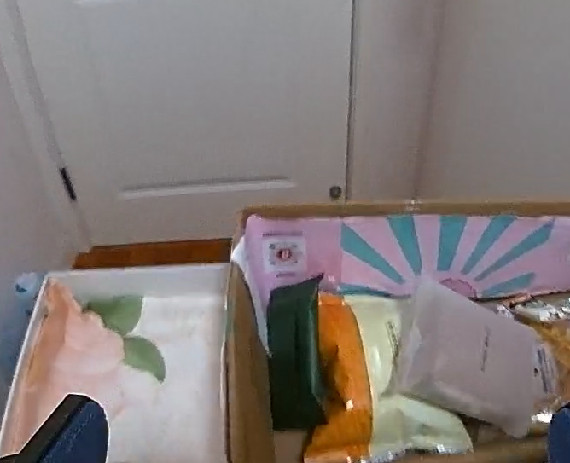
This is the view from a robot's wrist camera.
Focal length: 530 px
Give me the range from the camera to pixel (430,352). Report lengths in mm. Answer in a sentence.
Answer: Pixel (430,352) is at a depth of 280 mm.
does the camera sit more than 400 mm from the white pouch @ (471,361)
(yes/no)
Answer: no
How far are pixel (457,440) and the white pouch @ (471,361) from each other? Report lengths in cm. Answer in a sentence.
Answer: Between pixel (457,440) and the white pouch @ (471,361), the distance is 6.1 cm.
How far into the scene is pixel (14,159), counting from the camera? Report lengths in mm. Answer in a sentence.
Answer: Along the camera's viewing axis, pixel (14,159) is 1146 mm out.
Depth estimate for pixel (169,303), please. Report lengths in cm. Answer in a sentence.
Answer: The camera is separated from pixel (169,303) by 40.2 cm.
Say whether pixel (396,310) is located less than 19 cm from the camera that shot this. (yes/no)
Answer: no
